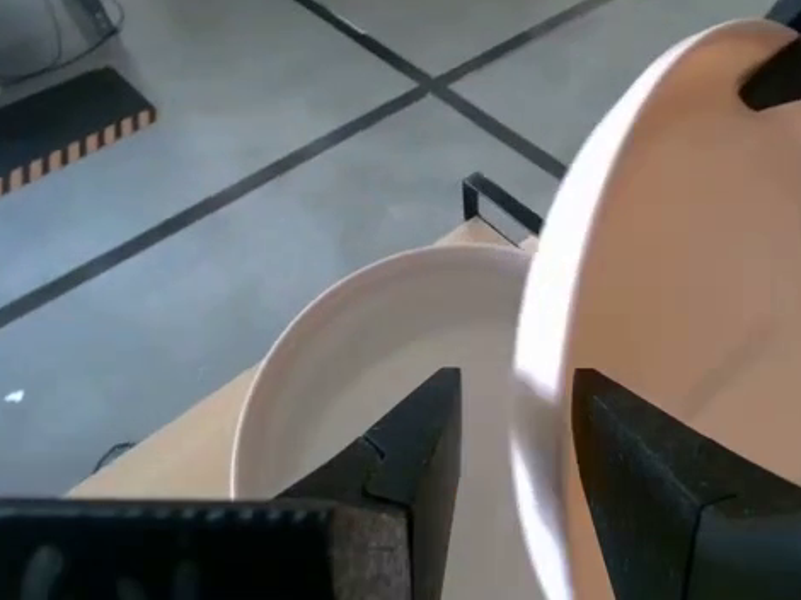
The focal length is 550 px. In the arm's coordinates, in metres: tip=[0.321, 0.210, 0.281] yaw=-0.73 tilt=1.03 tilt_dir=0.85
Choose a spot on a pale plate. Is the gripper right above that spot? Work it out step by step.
Pale plate: pixel (414, 317)
Going straight down, the gripper lands at: (525, 394)
Gap right in the image ≈ -0.040 m
Gap up in the image ≈ 0.099 m
Image right, in the arm's axes = (cos(yaw), sin(yaw)) = (cos(-0.73), sin(-0.73)) = (0.745, -0.667)
Image up, in the arm's axes = (-sin(yaw), cos(yaw)) = (0.667, 0.745)
Move = gap right × image right + gap up × image up = -0.040 × (0.745, -0.667) + 0.099 × (0.667, 0.745) = (0.036, 0.100) m
Goal = tip + move = (0.321, 0.210) + (0.036, 0.100) = (0.357, 0.310) m
Length of the move = √(0.036² + 0.100²) = 0.106 m
Lined up (within 0.02 m)? 0.106 ≥ 0.02, so no
